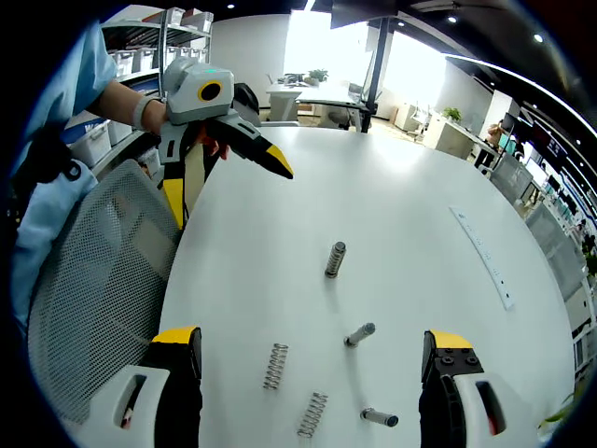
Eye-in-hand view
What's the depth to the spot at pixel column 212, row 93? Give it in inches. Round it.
6 inches.
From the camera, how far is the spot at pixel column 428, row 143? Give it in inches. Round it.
102 inches.
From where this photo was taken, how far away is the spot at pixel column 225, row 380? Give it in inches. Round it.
6 inches.
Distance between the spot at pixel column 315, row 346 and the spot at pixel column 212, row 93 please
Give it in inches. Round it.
12 inches.
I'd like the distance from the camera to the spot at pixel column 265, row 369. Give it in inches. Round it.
7 inches.
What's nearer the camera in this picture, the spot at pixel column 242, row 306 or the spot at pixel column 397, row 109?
The spot at pixel column 242, row 306.
